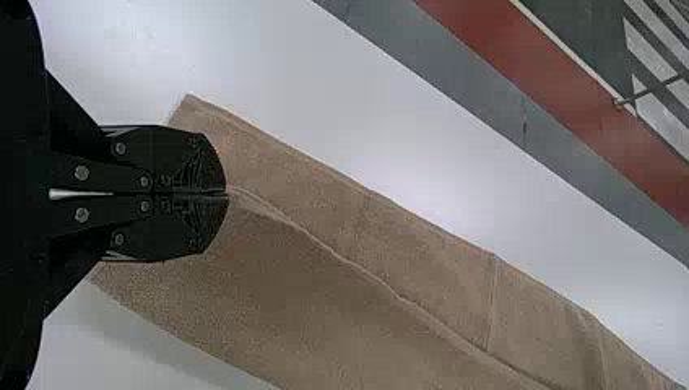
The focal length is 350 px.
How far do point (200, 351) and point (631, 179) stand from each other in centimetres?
328.4

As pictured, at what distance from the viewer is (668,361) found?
55.9 cm

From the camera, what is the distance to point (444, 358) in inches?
13.85

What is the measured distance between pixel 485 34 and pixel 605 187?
1.331 meters

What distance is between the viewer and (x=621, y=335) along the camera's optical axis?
1.708 feet

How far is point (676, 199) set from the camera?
2.918 metres

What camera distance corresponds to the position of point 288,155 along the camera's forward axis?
0.350m

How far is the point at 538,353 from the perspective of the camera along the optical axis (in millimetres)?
425

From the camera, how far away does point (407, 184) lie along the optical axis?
41.4cm

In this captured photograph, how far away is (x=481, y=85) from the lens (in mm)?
2073

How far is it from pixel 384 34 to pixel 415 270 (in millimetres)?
1679

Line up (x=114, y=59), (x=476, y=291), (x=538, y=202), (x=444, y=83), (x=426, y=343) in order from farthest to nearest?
(x=444, y=83) > (x=538, y=202) > (x=476, y=291) > (x=426, y=343) > (x=114, y=59)

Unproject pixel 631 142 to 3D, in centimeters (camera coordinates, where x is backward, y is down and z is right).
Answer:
(-284.9, -42.0, 234.5)

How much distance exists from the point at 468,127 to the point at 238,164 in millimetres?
338

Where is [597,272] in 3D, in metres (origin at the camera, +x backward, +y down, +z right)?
(-0.543, 0.123, 0.393)

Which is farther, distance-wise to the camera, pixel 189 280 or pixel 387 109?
pixel 387 109

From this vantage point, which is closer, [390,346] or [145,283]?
[145,283]

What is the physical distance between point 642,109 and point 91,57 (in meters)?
4.124

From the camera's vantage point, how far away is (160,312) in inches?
10.09

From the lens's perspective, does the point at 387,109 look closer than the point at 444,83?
Yes

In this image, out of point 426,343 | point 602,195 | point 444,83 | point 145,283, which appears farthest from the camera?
point 602,195

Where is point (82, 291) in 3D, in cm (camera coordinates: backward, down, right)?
(-24.0, 6.8, -18.1)

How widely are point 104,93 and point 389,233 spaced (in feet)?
0.943
